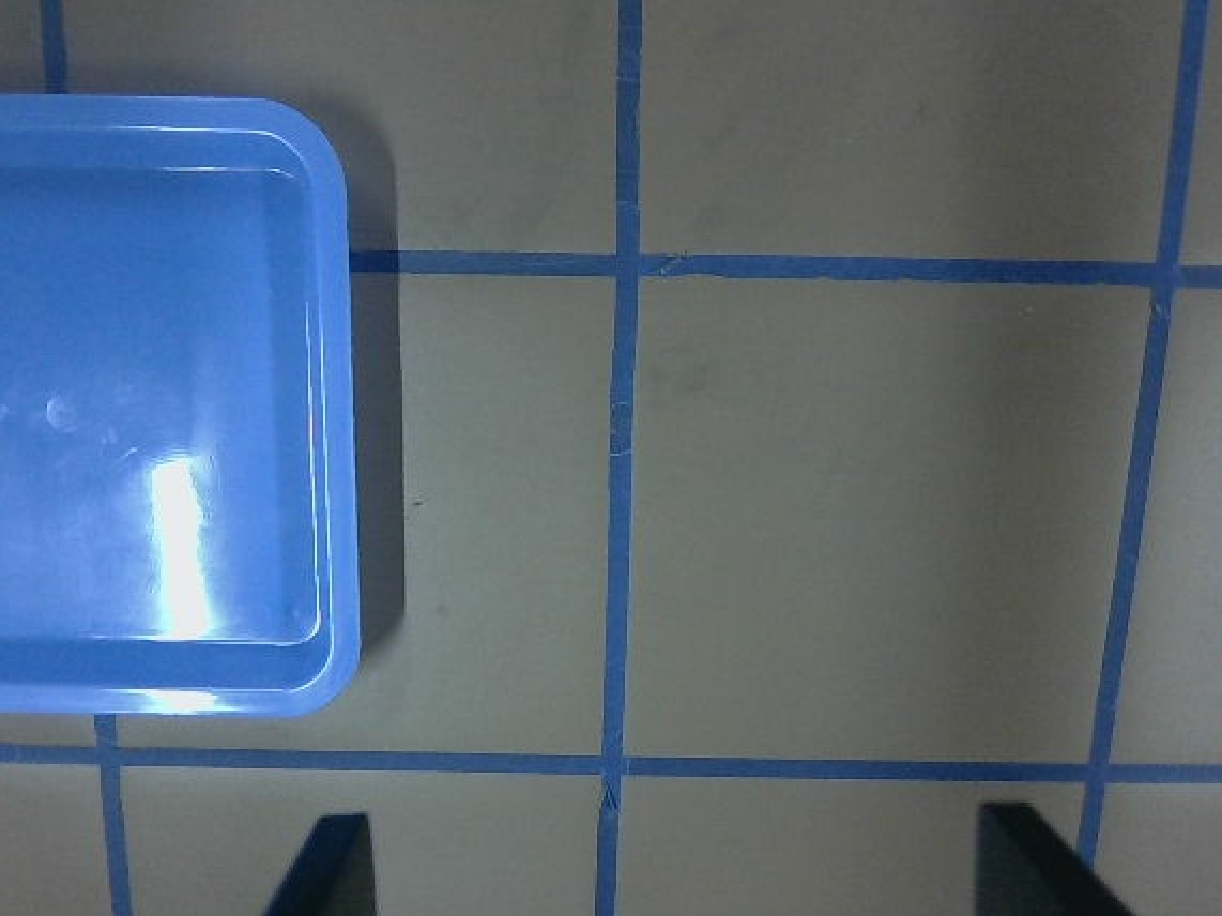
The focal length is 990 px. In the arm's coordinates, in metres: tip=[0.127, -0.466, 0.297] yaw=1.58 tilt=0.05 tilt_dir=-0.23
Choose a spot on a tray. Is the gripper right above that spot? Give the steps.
Tray: at (97, 388)
Spot straight below the gripper: (630, 507)
Gap right in the picture: about -0.239 m
Gap up in the picture: about 0.059 m
Picture right, in the arm's axes = (cos(yaw), sin(yaw)) = (cos(1.58), sin(1.58)) = (-0.009, 1.000)
Picture up, in the arm's axes = (-sin(yaw), cos(yaw)) = (-1.000, -0.009)
Move = gap right * picture right + gap up * picture up = -0.239 * (-0.009, 1.000) + 0.059 * (-1.000, -0.009) = (-0.057, -0.240) m
New position = tip + move = (0.127, -0.466) + (-0.057, -0.240) = (0.070, -0.706) m
Length of the move = sqrt((-0.057)^2 + (-0.240)^2) = 0.247 m
Lined up (within 0.02 m)? 0.247 >= 0.02, so no
